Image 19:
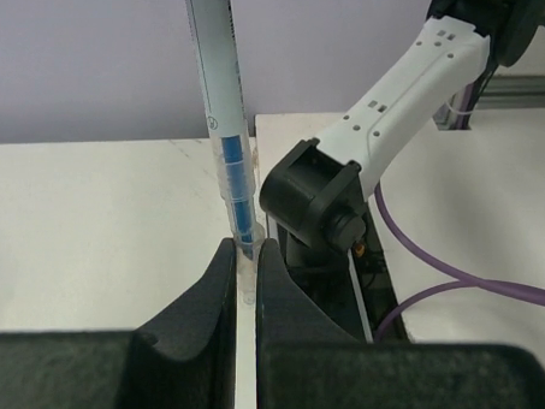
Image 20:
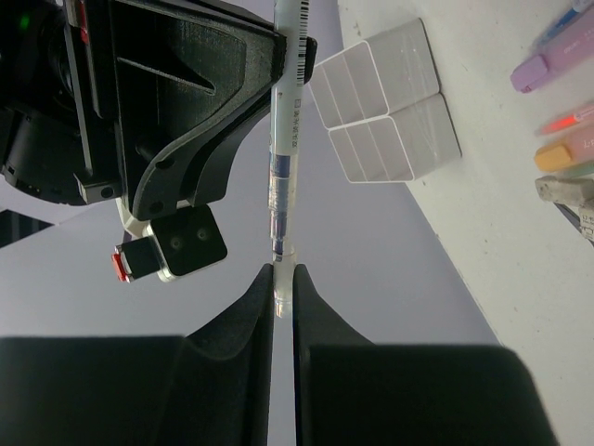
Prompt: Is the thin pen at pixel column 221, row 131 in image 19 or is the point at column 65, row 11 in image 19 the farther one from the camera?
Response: The point at column 65, row 11 in image 19.

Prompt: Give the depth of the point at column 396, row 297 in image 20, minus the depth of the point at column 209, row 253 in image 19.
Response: 23.1 cm.

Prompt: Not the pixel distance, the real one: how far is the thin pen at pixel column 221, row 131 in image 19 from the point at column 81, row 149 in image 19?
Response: 59.9 cm.

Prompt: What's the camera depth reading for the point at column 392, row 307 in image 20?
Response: 74.9 cm.

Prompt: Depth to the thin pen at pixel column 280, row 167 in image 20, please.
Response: 11.7 cm.

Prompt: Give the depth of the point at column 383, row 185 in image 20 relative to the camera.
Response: 85.3 cm.

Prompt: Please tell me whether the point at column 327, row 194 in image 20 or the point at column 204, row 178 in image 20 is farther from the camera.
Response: The point at column 327, row 194 in image 20.

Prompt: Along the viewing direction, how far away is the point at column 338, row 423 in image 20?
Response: 3.0 cm.

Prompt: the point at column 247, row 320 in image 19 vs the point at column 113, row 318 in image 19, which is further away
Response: The point at column 113, row 318 in image 19.

